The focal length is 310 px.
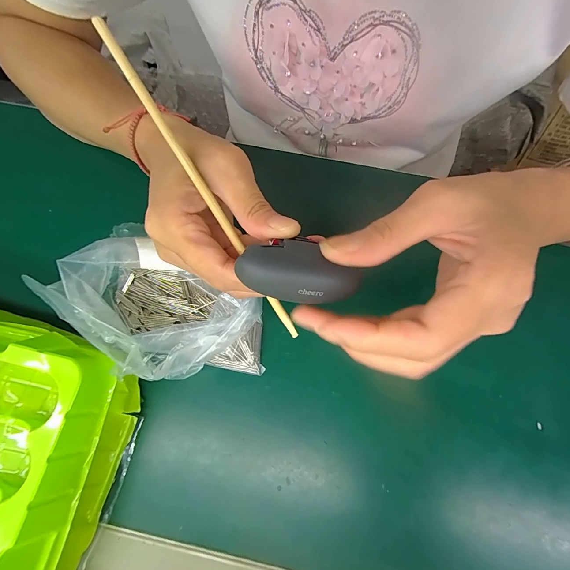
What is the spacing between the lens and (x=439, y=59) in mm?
205

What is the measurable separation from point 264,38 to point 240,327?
21.1 centimetres

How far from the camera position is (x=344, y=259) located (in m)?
0.14

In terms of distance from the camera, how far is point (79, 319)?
182 millimetres

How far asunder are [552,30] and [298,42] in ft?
0.52

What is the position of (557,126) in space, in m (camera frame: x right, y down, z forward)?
(0.633, -0.367, 0.694)

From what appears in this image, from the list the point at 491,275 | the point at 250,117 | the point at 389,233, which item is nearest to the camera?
the point at 491,275

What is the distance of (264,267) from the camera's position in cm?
14.8

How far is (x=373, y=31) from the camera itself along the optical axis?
0.20 metres

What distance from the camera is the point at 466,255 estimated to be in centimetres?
13.3

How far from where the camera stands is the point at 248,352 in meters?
0.22

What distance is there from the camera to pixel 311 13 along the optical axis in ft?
0.65

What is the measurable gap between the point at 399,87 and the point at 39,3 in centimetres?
27.1

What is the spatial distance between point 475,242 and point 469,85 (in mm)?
157

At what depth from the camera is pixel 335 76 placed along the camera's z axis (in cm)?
23.1

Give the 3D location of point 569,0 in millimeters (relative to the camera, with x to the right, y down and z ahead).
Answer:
(160, -160, 167)

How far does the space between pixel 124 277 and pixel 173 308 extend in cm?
4.8

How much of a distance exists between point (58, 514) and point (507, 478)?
0.864 feet

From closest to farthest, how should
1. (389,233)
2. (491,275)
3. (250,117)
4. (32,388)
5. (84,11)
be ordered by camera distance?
(491,275) → (389,233) → (32,388) → (84,11) → (250,117)

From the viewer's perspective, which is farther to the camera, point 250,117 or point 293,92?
point 250,117

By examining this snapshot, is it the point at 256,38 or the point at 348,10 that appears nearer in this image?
the point at 348,10

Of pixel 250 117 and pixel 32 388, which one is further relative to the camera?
pixel 250 117

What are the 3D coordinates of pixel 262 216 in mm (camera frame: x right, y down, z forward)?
(-12, -37, 164)
